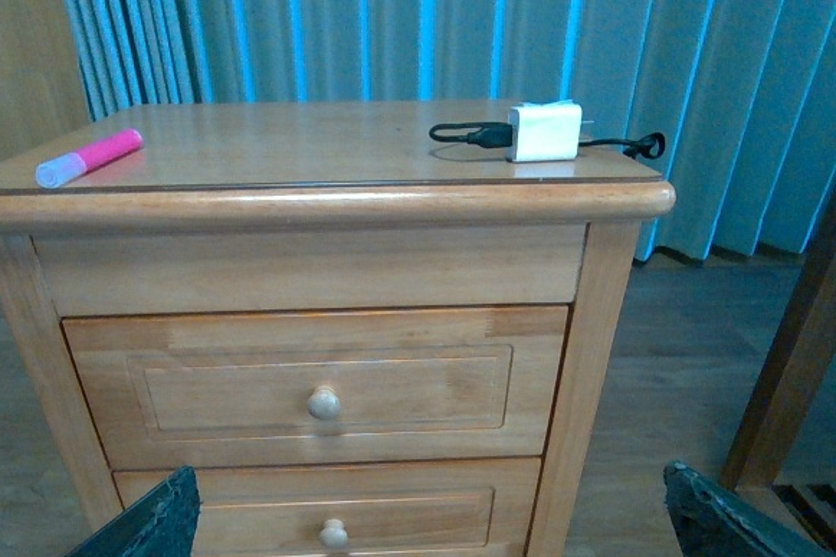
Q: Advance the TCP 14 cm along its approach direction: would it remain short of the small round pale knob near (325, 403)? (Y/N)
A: Y
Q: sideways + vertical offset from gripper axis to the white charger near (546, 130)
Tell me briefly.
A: Roughly 11.2 cm right and 0.3 cm up.
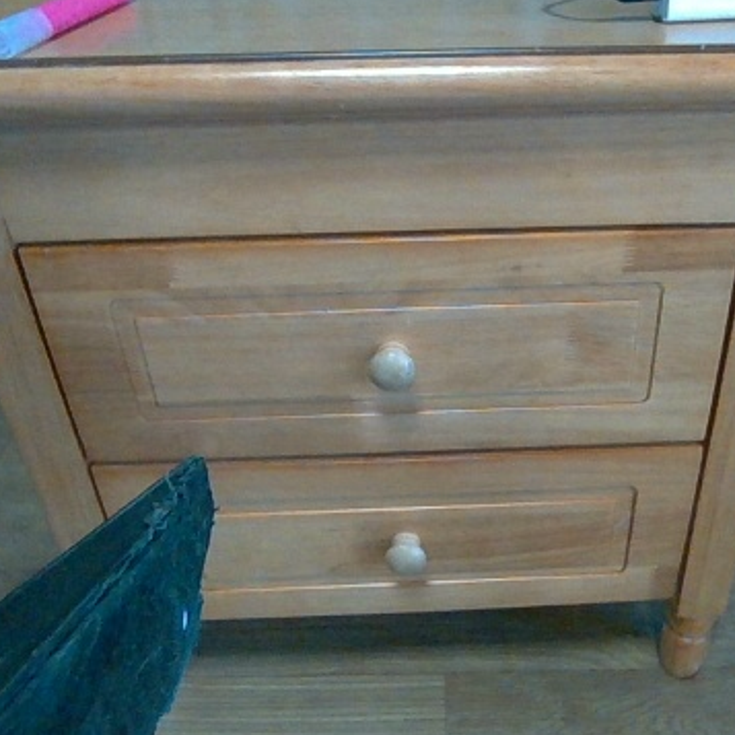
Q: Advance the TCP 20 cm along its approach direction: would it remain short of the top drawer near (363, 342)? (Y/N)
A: Y
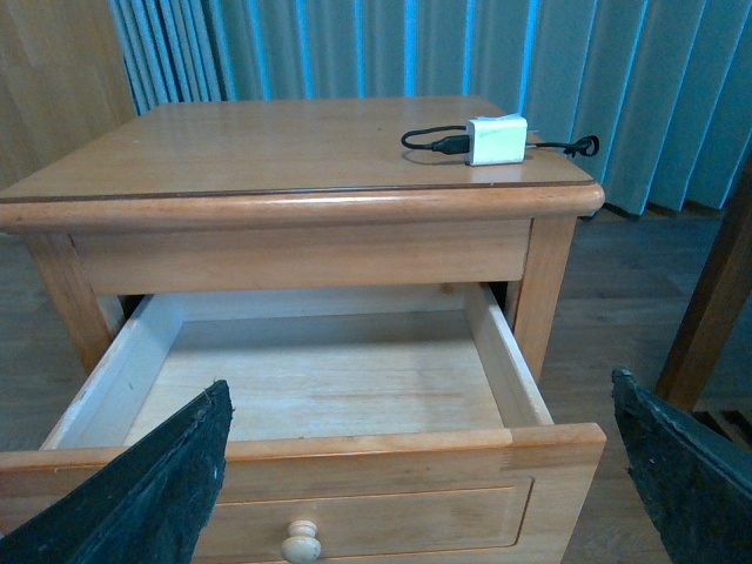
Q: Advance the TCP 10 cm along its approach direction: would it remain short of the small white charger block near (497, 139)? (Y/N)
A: Y
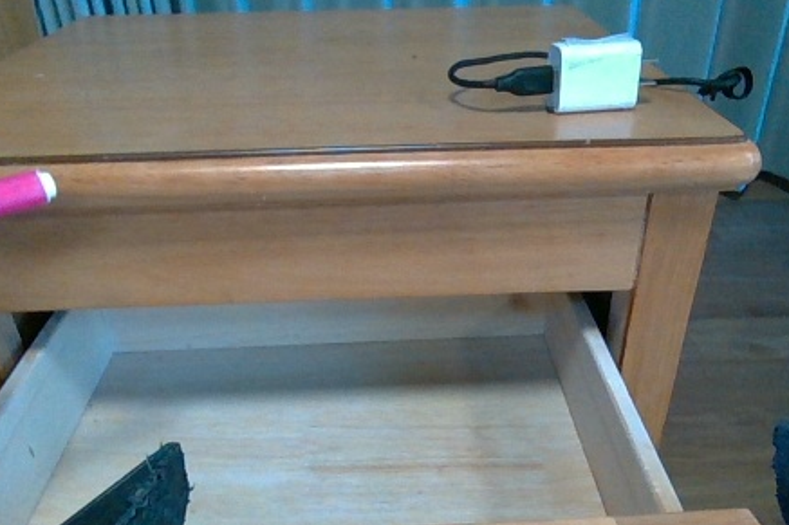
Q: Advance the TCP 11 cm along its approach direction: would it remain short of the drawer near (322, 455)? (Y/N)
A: Y
